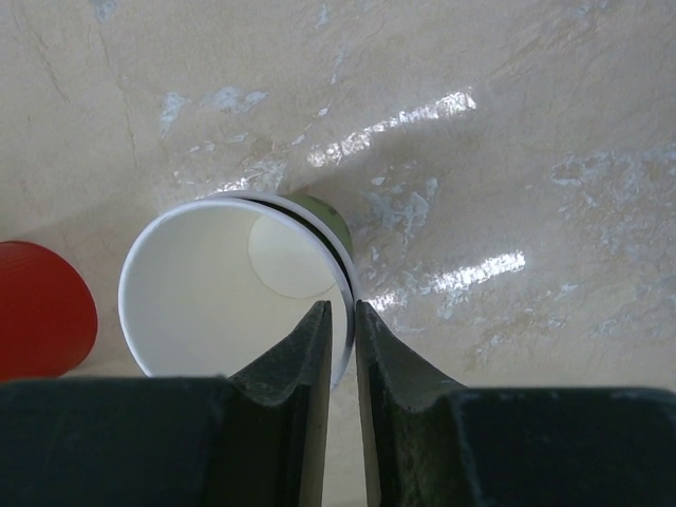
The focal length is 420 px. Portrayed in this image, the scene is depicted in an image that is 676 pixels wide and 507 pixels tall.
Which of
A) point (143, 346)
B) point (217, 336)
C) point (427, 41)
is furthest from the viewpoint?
point (427, 41)

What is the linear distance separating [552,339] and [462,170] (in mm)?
127

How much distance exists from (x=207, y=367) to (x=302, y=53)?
182 millimetres

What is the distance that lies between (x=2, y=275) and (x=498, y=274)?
0.307 metres

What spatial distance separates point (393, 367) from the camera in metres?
0.085

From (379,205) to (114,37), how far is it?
192mm

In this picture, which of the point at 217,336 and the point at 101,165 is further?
the point at 101,165

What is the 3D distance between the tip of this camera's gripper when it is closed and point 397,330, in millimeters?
139

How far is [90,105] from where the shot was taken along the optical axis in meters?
0.263

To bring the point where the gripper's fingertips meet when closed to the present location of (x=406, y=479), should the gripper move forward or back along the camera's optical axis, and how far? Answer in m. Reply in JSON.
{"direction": "back", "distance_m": 0.094}

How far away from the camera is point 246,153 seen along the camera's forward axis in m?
0.260

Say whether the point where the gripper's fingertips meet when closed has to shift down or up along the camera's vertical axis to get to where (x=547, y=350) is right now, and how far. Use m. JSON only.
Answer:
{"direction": "down", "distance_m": 0.042}

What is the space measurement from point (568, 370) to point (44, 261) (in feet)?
1.191

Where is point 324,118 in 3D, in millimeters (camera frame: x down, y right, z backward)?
(-85, -13, -250)

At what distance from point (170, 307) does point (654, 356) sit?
11.55 inches

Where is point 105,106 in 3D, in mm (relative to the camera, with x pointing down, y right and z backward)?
(-98, -154, -262)

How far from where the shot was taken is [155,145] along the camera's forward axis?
26.5 centimetres

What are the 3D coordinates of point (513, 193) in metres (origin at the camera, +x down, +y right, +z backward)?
(-0.040, 0.101, -0.250)

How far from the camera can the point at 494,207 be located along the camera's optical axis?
254 millimetres

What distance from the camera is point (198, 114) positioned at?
0.257m

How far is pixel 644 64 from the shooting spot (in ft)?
0.741

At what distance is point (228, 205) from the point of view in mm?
139

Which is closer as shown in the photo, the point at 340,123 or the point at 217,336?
the point at 217,336

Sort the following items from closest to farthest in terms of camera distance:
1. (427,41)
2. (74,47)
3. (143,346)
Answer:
(143,346) → (427,41) → (74,47)

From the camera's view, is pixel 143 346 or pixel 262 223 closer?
pixel 143 346

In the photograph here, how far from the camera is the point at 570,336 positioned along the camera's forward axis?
270mm

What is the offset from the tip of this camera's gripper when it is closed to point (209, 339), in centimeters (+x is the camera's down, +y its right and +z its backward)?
(1.8, -6.1, -4.0)
